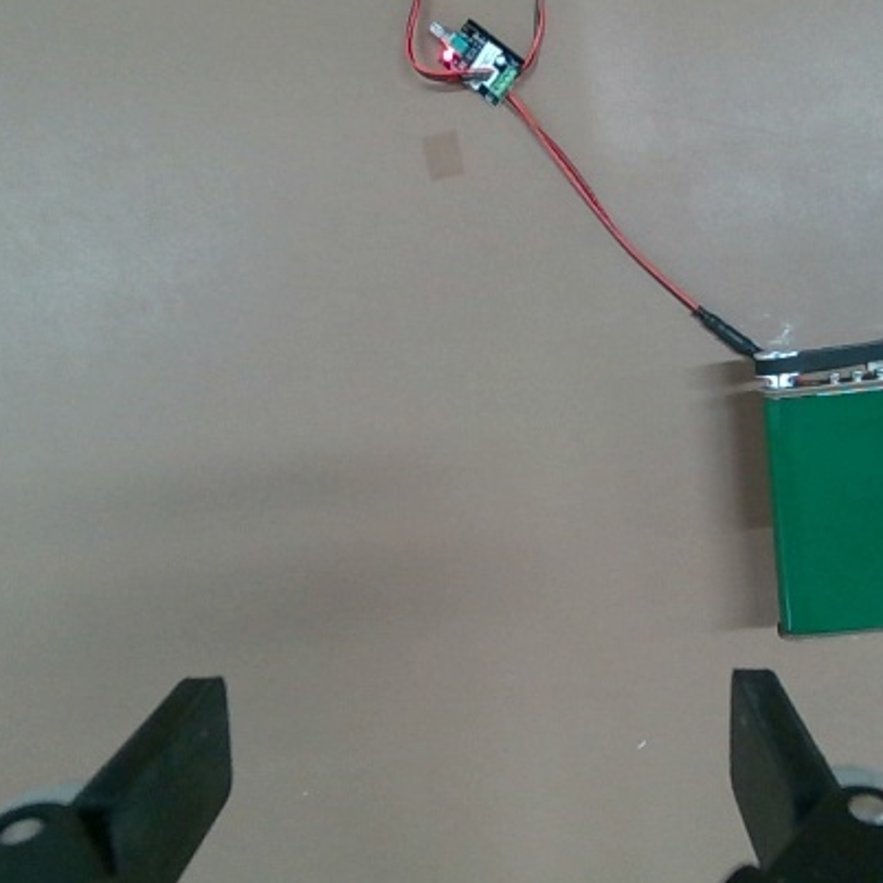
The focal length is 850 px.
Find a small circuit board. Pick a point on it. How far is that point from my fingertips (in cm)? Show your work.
Where the fingertips would meet: pixel (484, 693), depth ≈ 16.4 cm
Small circuit board: pixel (471, 49), depth ≈ 55.9 cm
Ahead = object depth − fingertip depth = 55.9 − 16.4 = 39.5 cm
Right of the fingertips ≈ -3.4 cm
Down from the fingertips ≈ -27.4 cm
Distance = √(ahead² + right² + down²) = √(39.5² + (-3.4)² + (-27.4)²) = 48.2 cm
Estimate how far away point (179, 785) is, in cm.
13.0
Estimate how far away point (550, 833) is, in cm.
61.7
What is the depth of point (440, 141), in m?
0.573
